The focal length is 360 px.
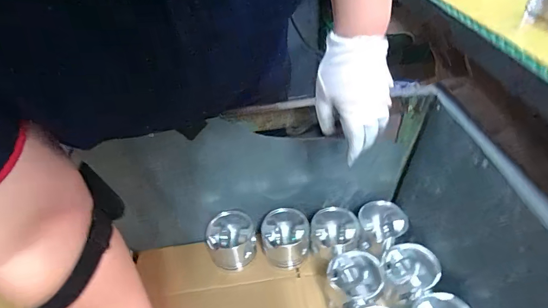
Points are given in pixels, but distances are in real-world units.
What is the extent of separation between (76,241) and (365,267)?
471 mm

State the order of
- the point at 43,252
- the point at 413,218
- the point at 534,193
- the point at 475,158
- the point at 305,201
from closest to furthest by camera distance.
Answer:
the point at 43,252 → the point at 534,193 → the point at 475,158 → the point at 413,218 → the point at 305,201

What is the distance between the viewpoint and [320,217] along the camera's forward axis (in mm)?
704

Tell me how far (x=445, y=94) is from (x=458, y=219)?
0.191 metres

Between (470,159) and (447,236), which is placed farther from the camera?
(447,236)

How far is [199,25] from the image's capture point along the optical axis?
436 millimetres

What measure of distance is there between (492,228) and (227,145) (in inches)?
15.97

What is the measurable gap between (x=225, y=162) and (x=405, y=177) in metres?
0.342

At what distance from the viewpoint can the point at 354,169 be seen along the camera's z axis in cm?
68.3

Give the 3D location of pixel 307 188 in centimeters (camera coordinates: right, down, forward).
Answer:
(6.8, 7.0, 71.9)

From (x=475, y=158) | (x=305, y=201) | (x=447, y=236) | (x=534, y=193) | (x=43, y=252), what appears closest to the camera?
(x=43, y=252)

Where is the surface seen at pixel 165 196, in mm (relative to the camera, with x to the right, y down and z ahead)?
(-201, 79, 669)

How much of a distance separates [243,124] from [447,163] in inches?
12.76

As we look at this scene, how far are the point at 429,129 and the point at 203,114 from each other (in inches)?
14.76

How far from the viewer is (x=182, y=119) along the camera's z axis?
0.455 m

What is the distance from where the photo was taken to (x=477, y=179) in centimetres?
48.9

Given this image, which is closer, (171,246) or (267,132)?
(267,132)

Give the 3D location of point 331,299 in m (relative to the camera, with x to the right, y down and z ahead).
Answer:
(0.098, 0.246, 0.610)

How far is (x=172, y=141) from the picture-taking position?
1.887 ft

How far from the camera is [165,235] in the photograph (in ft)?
2.461

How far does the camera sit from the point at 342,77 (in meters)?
0.409

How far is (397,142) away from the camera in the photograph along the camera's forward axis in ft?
2.079

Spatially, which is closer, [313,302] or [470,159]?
[470,159]
